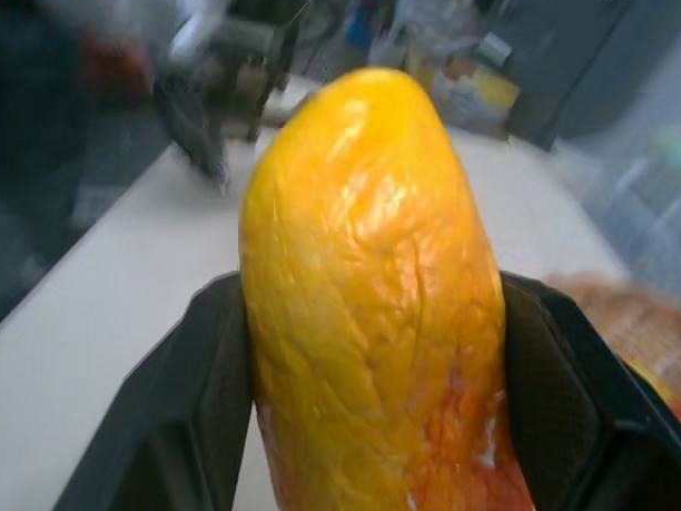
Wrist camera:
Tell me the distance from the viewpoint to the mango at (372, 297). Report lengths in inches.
2.5 in
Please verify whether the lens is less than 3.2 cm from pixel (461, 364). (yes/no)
No
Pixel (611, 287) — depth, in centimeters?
27.1 cm
